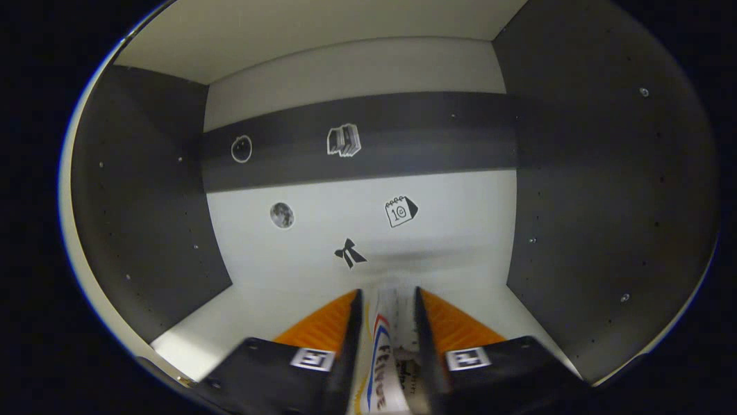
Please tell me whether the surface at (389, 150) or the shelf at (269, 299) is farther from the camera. shelf at (269, 299)
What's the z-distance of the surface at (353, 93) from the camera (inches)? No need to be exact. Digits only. 10
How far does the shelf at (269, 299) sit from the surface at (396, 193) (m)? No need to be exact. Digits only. 0.28
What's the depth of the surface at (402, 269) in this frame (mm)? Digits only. 292
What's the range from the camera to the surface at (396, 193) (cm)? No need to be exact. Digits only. 27
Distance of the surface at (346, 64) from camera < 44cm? Yes
